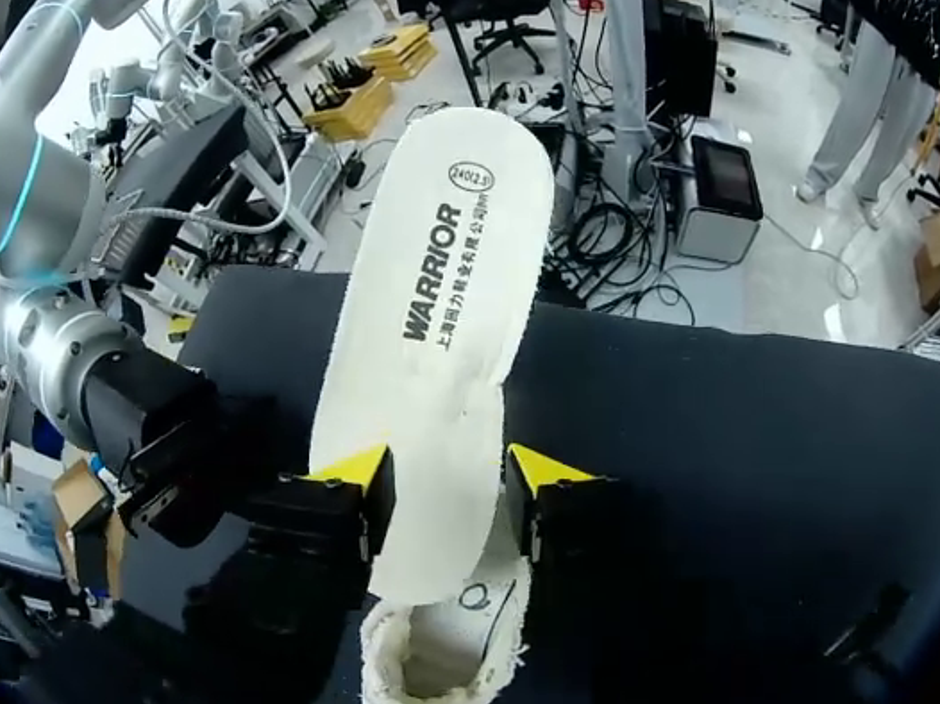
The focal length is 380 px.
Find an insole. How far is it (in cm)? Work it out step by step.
Location: (445, 268)
Edge pixels: (335, 337), (509, 369)
Apparent span = √((509 - 335)² + (369 - 337)²) = 177 px
Real span ≈ 6.8 cm
Depth = focal length × real span / apparent span = 380 × 6.8 / 177 = 14.6 cm
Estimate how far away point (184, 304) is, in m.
1.733
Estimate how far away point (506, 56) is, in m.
1.992
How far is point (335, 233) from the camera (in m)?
1.670
